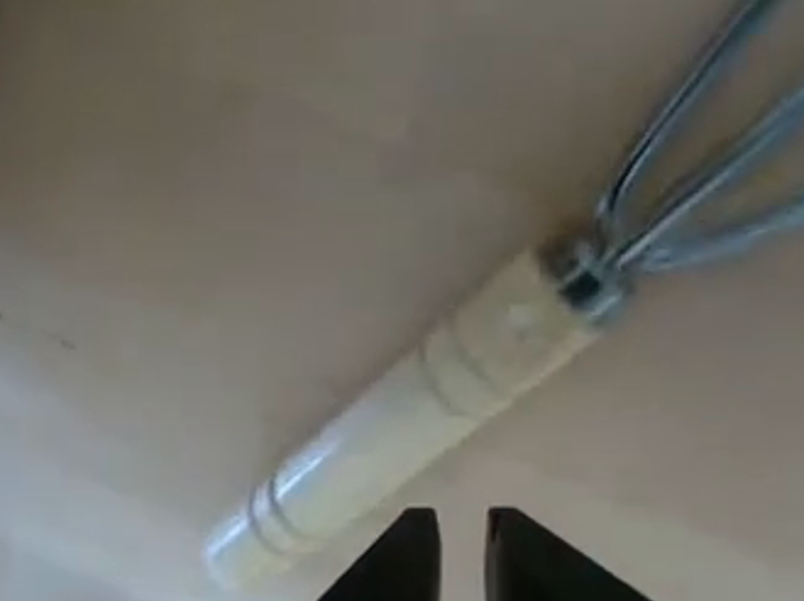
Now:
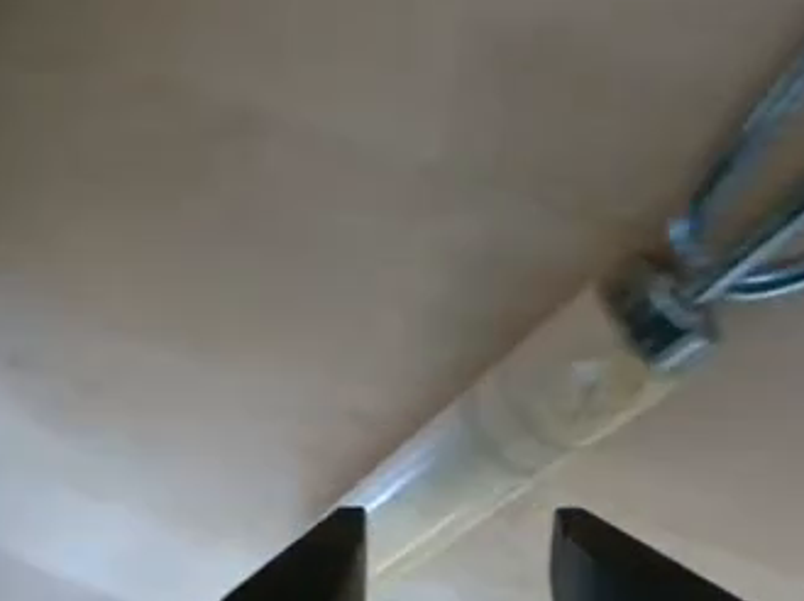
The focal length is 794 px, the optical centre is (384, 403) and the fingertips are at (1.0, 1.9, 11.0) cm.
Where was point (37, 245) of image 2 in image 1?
[40, 209]
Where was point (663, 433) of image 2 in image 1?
[583, 391]
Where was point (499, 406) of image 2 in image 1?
[446, 349]
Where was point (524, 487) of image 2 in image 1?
[462, 433]
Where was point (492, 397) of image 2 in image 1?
[440, 343]
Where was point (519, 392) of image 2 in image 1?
[464, 337]
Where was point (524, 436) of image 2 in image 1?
[466, 373]
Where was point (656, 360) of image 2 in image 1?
[582, 310]
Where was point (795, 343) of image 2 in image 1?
[694, 308]
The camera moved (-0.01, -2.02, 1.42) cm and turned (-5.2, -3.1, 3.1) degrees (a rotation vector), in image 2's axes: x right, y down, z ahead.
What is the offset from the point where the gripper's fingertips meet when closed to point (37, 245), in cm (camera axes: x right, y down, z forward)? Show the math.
Same point in image 1: (40, 209)
Lens distortion: small
With the camera's turn undone = (40, 209) rotated by (5.2, 3.1, -3.1) degrees = (70, 154)
Disparity in y = 154 - 245 = -91 px
Pixels from centre = 154 - 403 = -249 px
Depth = (focal length · move down - pixels from centre · move ahead) / disparity = (794 · (-2.02) - (-249) · 1.42) / (-91) = (-1603.88 - (-353.58)) / (-91) = -1250.3 / (-91) = 13.7 cm
Right of the camera = (x - centre x) · depth / focal length = (37 - 384) · 13.7 / 794 = -6.0 cm
Down from the camera = (y - centre y) · depth / focal length = (245 - 403) · 13.7 / 794 = -2.7 cm
Offset = (right, down, depth) - fingertips = (-6.0, -2.7, 13.7) - (1.0, 1.9, 11.0) = (-7.0, -4.6, 2.7) cm
Is that point where the fingertips would close? no
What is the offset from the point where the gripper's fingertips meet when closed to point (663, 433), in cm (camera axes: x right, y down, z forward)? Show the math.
Same point in image 1: (583, 391)
Lens distortion: small
With the camera's turn undone = (583, 391) rotated by (5.2, 3.1, -3.1) degrees = (628, 306)
Disparity in y = 306 - 433 = -127 px
Pixels from centre = 306 - 403 = -97 px
Depth = (focal length · move down - pixels from centre · move ahead) / disparity = (794 · (-2.02) - (-97) · 1.42) / (-127) = (-1603.88 - (-137.74)) / (-127) = -1466.14 / (-127) = 11.5 cm
Right of the camera = (x - centre x) · depth / focal length = (663 - 384) · 11.5 / 794 = 4.0 cm
Down from the camera = (y - centre y) · depth / focal length = (433 - 403) · 11.5 / 794 = 0.4 cm
Offset = (right, down, depth) - fingertips = (4.0, 0.4, 11.5) - (1.0, 1.9, 11.0) = (3.0, -1.5, 0.5) cm
Is that point where the fingertips would close? maybe
